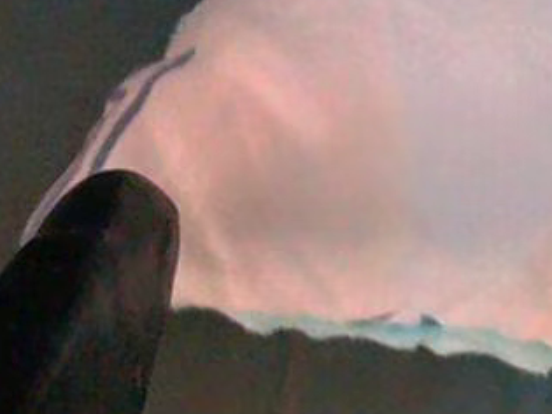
The distance between the lens and the spot at pixel <528, 83> is 4 inches.
The distance between the lens and the spot at pixel <233, 30> is 5 inches.
The distance between the lens and the spot at pixel <414, 221> is 5 inches.
The distance between the lens and the spot at pixel <489, 65> is 5 inches.
The distance between the lens and the spot at pixel <368, 332> is 5 inches.
The distance between the lens and the spot at pixel <51, 144> is 8 inches.
Relative to the camera, the spot at pixel <214, 104> sits at a depth of 5 inches.
The real-world distance between the spot at pixel <214, 104> and the spot at pixel <528, 83> is approximately 2 inches.
